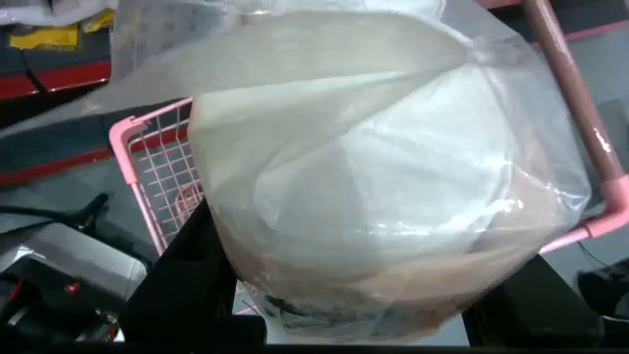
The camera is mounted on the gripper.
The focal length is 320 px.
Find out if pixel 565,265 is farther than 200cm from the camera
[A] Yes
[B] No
[B] No
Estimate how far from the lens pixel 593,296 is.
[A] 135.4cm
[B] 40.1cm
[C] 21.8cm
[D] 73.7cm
[A] 135.4cm
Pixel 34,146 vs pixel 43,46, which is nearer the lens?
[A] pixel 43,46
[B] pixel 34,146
[A] pixel 43,46
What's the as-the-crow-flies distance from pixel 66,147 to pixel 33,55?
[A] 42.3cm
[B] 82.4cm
[A] 42.3cm
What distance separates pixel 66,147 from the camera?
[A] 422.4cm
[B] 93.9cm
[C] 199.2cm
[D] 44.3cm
[B] 93.9cm
